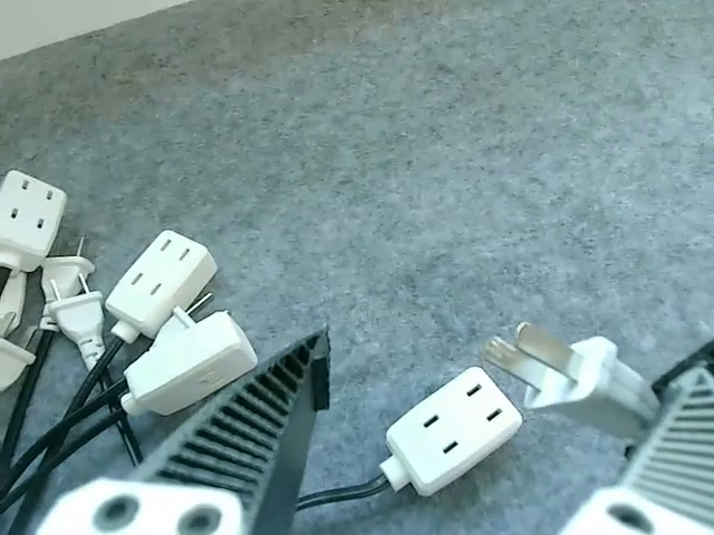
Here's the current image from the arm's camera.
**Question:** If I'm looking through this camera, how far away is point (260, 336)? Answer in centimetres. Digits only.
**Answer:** 23.8

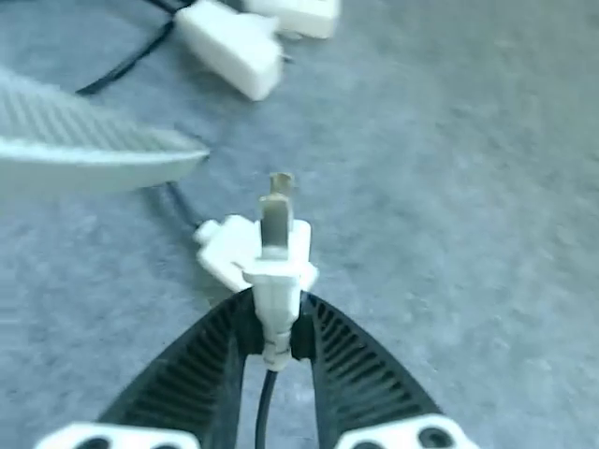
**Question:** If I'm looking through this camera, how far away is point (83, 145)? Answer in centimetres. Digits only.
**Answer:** 8.0

